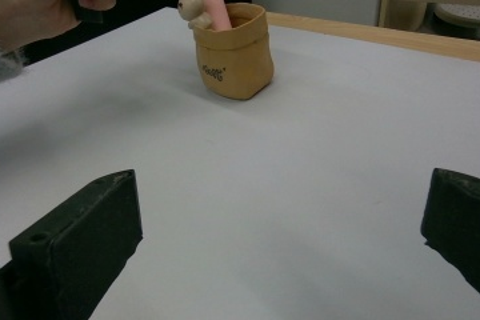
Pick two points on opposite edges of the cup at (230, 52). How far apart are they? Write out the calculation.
Real span ≈ 7.6 cm
Endpoints: (196, 57), (269, 47)
Span in the image = √((269 - 196)² + (57 - 47)²) = 74 px
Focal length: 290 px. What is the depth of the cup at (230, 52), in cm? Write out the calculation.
Distance = focal length × real span / span in the image = 290 × 7.6 / 74 = 29.8 cm
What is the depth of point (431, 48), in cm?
36.5
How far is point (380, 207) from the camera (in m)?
0.190
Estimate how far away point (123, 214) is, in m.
0.079
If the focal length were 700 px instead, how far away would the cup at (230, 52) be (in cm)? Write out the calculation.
Distance = focal length × real span / span in the image = 700 × 7.6 / 74 = 71.9 cm
